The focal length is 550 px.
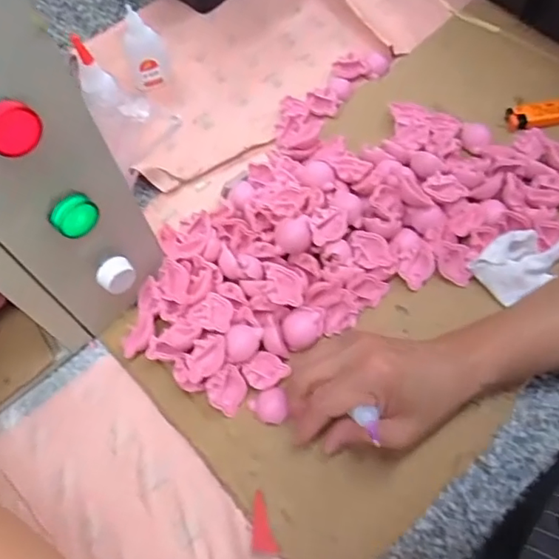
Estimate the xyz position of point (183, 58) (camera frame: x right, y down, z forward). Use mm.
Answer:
(-108, -249, 611)

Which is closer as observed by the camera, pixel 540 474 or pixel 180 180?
pixel 540 474

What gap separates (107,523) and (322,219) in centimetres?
27.9

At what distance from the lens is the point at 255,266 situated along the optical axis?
0.445m

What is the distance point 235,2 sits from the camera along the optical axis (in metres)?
0.649

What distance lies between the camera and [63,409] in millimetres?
430

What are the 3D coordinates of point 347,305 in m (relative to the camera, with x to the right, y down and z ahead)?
(0.053, 0.021, 0.431)

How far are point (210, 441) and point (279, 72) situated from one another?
0.394 metres

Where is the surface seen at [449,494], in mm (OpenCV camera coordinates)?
(118, 149, 382)

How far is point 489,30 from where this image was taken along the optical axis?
23.48 inches

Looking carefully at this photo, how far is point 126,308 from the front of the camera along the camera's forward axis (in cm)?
46.2

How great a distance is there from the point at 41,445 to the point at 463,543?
31.3 cm

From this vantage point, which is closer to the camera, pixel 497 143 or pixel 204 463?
pixel 204 463

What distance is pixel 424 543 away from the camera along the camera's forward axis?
0.368m

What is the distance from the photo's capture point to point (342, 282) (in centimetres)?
43.1

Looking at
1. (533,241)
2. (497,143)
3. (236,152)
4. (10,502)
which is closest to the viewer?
(10,502)

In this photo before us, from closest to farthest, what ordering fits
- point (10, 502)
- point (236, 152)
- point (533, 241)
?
point (10, 502) → point (533, 241) → point (236, 152)

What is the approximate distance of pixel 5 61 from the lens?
251mm

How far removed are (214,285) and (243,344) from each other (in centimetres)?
5.9

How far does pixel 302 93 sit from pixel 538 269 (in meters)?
0.290

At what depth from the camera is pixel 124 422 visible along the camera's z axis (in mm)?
422

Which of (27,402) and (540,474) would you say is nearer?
(540,474)

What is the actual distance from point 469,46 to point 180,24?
33.1 centimetres
